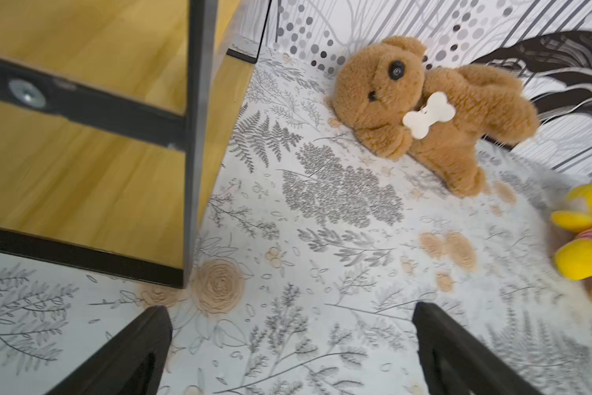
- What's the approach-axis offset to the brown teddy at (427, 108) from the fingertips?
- ~254 millimetres
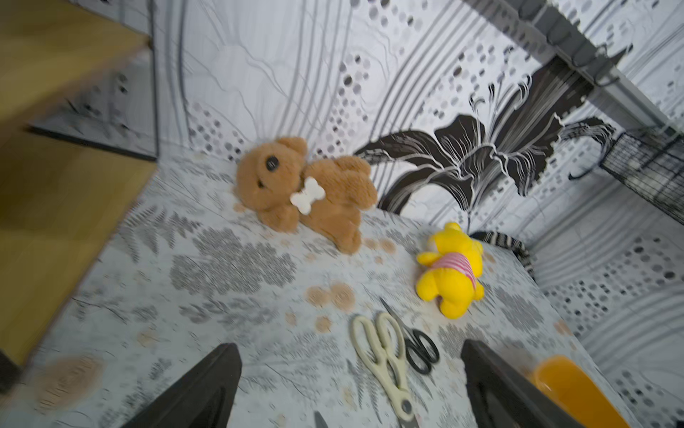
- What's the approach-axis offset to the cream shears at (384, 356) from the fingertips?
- ~144 millimetres
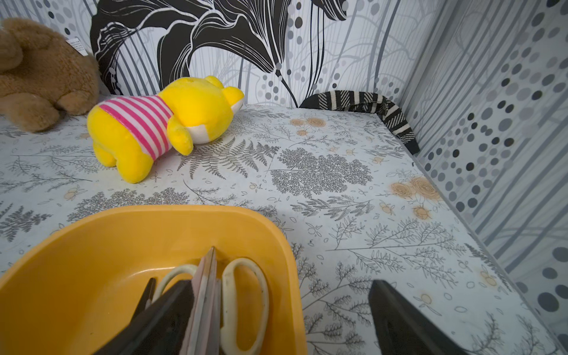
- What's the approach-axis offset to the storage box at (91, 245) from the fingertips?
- ~41 millimetres
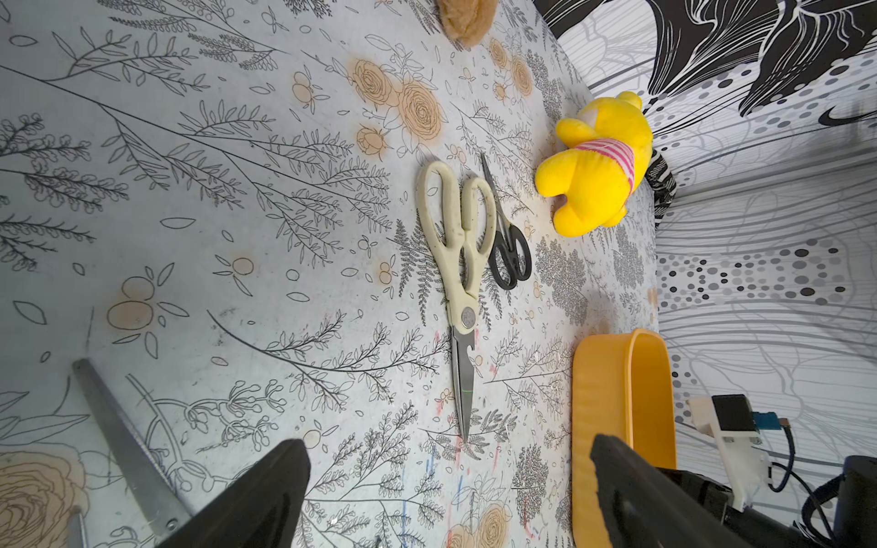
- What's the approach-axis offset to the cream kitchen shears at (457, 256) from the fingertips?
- ~151 millimetres
